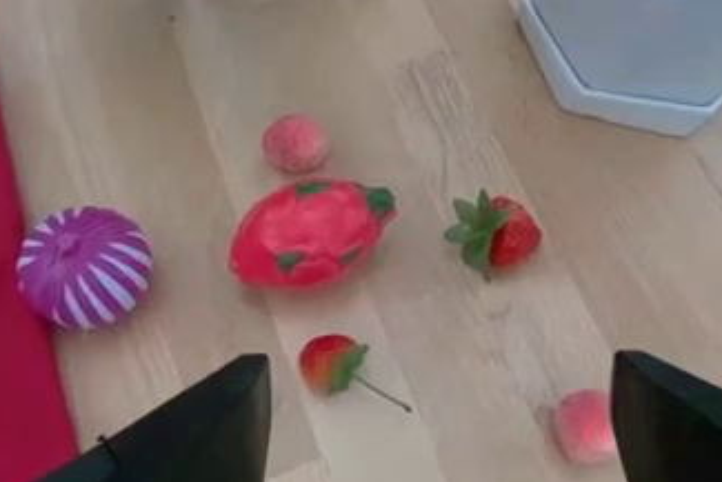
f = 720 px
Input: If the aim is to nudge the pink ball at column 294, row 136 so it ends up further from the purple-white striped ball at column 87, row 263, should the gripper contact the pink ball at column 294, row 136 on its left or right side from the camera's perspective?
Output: left
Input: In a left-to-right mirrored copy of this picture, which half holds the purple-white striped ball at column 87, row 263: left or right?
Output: right
